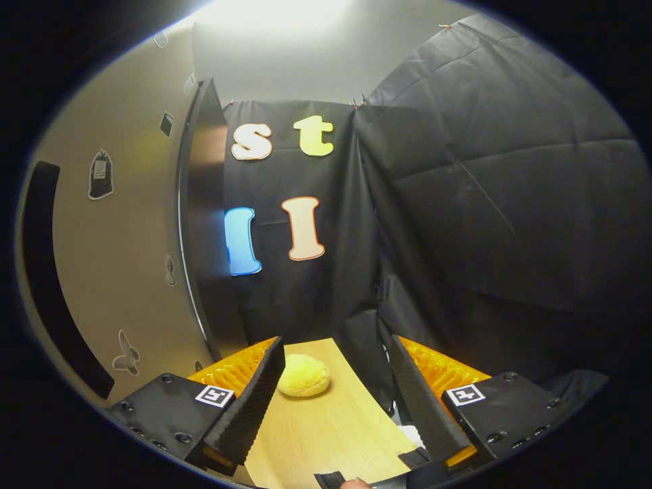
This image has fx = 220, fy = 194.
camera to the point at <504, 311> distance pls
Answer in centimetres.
35.8 centimetres.
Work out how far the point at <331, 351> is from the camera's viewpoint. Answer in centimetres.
70.3 centimetres.
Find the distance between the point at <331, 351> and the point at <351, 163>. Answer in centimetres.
89.0 centimetres.
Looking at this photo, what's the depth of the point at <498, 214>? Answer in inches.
13.7 inches.
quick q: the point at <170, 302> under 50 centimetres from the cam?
Yes.
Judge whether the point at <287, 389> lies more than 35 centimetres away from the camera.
Yes.
